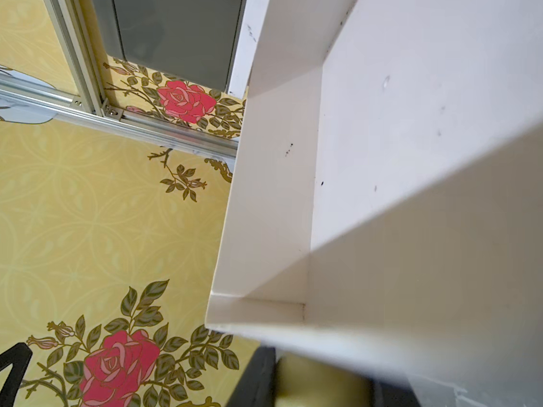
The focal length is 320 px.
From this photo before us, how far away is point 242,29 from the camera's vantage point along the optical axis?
166 millimetres

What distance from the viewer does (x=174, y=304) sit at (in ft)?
2.214

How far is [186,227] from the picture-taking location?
0.725 m

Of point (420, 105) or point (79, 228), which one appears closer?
point (420, 105)

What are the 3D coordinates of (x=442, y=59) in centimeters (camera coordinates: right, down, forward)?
(4.3, -3.4, 7.3)

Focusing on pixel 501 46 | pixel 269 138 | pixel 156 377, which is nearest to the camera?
pixel 501 46

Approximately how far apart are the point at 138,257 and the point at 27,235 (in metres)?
0.182

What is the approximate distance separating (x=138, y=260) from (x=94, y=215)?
4.59 inches

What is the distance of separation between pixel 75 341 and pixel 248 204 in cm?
56.4

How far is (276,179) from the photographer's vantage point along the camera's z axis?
8.25 inches

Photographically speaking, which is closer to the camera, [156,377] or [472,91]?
[472,91]

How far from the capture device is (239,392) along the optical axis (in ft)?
0.264

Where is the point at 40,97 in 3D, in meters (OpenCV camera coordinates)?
(-0.457, -0.203, 0.710)

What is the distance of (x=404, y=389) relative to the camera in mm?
77

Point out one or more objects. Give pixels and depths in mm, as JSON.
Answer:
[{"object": "olive-yellow knob", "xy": [319, 406], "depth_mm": 85}]

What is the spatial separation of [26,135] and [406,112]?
0.803 meters

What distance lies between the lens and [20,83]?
70.7cm

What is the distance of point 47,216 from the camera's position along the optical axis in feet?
2.188
